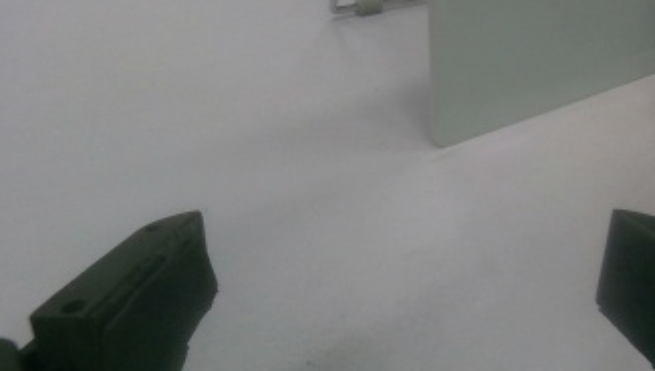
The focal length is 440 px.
The camera sees the point at (x=381, y=23) at a depth of 0.299 m.
The point at (x=516, y=176) sits 0.205 m from the camera.
When the point at (x=138, y=115) and the point at (x=277, y=61) are compared by distance to the camera, the closer is the point at (x=138, y=115).
The point at (x=244, y=51) sits 0.268 m from the camera.
From the lens, the point at (x=1, y=136) is about 0.211 m away.
The range from the camera to the point at (x=285, y=55) is 0.267 m.
